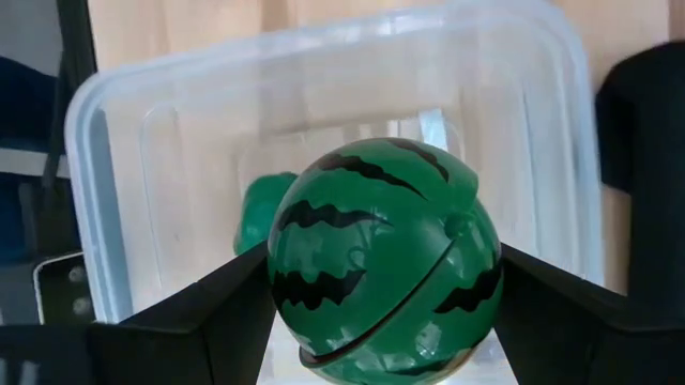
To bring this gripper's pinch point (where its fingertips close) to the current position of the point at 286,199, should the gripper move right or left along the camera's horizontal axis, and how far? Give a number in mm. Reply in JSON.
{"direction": "left", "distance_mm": 25}

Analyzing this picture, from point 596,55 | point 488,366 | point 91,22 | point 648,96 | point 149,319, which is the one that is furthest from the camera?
point 91,22

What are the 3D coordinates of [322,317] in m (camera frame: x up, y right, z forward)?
(-0.024, -0.005, 0.068)

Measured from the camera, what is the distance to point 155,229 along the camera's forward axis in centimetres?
21.6

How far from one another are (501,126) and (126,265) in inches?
9.47

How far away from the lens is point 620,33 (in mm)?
165

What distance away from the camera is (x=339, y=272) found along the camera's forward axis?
0.217 feet

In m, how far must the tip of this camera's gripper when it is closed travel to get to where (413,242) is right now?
0.044

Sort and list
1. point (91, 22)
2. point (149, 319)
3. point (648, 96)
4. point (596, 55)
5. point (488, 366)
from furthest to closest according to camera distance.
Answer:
1. point (91, 22)
2. point (488, 366)
3. point (596, 55)
4. point (648, 96)
5. point (149, 319)

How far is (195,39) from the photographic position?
20.1 centimetres

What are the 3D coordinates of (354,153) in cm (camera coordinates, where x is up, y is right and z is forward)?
(0.9, 0.1, 7.8)

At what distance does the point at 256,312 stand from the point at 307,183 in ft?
0.111

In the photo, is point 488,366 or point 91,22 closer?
point 488,366

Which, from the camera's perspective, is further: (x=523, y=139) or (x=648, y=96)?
(x=523, y=139)

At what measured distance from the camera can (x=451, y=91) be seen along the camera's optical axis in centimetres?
18.1

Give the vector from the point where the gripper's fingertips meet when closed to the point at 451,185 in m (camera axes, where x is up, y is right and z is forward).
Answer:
(0.020, 0.011, -0.036)

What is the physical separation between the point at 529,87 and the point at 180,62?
0.159 metres

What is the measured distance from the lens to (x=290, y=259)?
72mm

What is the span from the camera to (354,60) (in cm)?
18.7

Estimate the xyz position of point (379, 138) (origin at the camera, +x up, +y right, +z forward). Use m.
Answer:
(0.013, 0.007, 0.086)

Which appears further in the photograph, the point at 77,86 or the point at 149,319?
the point at 77,86

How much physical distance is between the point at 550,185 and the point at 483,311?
133 millimetres

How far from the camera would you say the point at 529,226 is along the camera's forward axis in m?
0.181

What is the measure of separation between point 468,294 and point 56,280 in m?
0.213

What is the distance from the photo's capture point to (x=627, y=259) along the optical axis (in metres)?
0.173

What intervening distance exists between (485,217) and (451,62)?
130mm

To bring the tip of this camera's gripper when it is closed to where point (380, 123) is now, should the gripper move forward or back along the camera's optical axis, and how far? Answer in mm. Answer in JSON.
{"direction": "forward", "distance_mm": 78}
